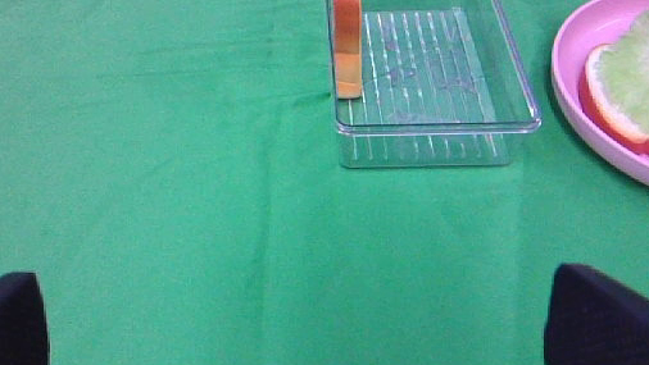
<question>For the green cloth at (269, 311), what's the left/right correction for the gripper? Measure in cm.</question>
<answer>Left by 1.2 cm.</answer>
